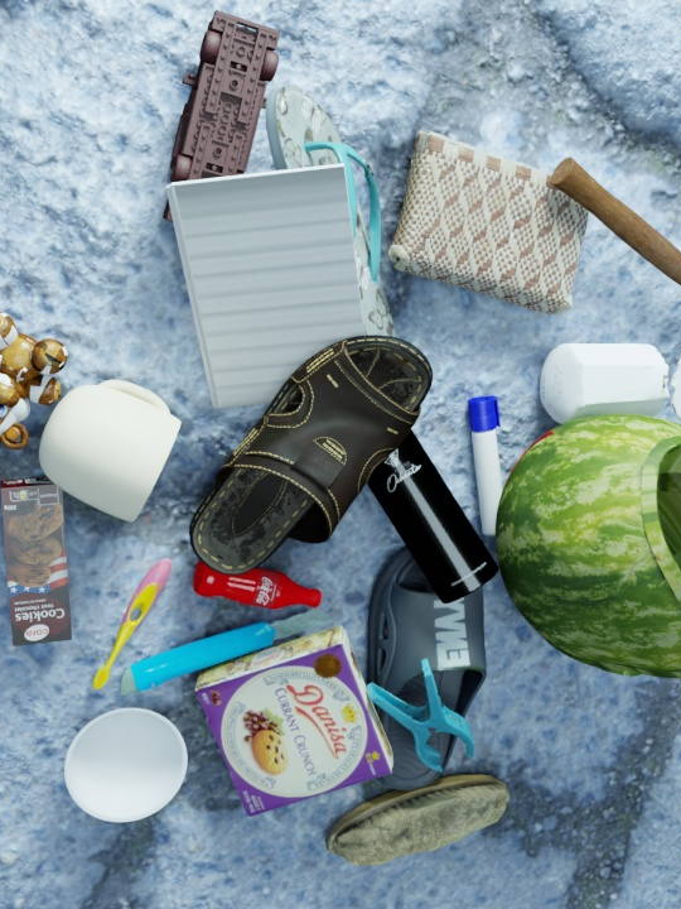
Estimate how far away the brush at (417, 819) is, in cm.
115.7
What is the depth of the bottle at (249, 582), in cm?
106.7
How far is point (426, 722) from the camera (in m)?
1.060
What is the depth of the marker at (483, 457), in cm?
111.1
